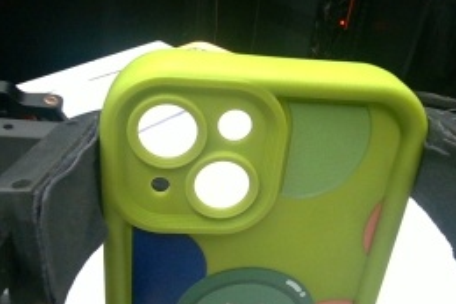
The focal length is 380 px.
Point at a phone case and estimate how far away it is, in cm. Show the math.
Location: (258, 194)
Edges: (102, 181), (414, 181)
Apparent size = 414 - 102 = 312 px
Actual size: about 7.0 cm
Depth = focal length * actual size / apparent size = 380 * 7.0 / 312 = 8.5 cm
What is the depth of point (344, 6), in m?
1.91
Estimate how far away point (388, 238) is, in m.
0.09
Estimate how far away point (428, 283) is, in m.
0.28
